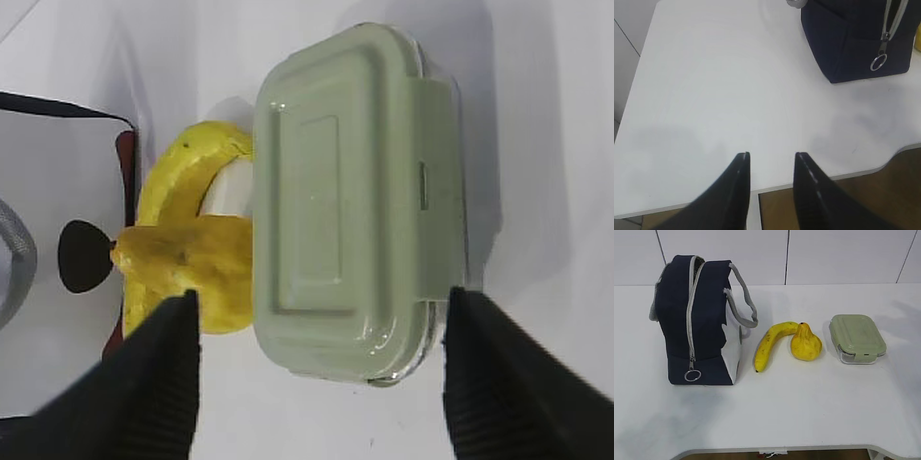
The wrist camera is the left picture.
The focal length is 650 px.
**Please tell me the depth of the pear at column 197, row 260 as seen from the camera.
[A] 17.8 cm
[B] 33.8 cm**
B

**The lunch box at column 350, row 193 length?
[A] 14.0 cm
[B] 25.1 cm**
A

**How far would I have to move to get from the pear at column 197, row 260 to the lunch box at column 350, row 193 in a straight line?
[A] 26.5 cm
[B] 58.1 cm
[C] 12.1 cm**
C

